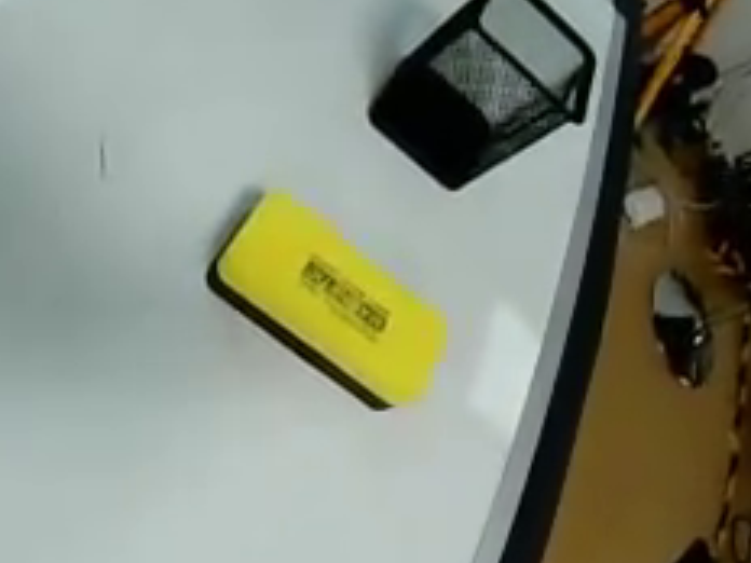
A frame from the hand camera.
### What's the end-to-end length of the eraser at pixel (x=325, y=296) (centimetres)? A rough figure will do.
Looks like 11 centimetres.

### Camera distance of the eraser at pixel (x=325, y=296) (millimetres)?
About 296 millimetres from the camera.

